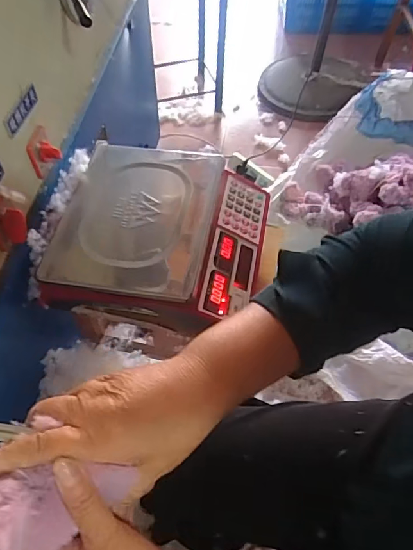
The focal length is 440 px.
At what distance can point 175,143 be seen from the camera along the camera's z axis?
1.585m

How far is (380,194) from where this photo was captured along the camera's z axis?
1278 millimetres

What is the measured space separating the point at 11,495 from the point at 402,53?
2248 millimetres

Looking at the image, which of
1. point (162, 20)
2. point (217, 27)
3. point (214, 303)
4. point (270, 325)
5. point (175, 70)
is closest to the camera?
point (270, 325)

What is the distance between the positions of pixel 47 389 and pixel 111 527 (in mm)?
487

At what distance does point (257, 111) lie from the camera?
173.1 centimetres

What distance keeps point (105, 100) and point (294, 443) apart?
4.719 ft

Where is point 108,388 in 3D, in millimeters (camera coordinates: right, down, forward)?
(-65, 77, 289)

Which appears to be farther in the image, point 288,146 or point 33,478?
point 288,146

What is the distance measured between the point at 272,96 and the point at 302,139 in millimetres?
271

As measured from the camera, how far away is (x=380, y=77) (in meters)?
1.550

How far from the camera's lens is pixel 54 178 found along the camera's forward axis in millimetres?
718

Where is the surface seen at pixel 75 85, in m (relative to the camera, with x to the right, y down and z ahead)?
(-0.241, -0.348, 0.833)

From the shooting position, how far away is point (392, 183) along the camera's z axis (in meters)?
1.300

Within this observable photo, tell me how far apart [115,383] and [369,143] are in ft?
5.166

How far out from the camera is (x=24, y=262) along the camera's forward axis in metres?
0.635

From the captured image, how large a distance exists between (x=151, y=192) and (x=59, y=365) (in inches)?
12.98

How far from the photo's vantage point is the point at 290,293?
346 millimetres

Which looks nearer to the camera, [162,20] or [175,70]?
[175,70]

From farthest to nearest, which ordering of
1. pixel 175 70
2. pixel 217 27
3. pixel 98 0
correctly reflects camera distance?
pixel 175 70 > pixel 217 27 > pixel 98 0

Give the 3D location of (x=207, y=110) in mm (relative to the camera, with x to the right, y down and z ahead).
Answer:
(3, -619, 1710)

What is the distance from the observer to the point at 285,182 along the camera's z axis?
1.332 metres

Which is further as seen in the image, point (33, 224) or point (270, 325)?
point (33, 224)
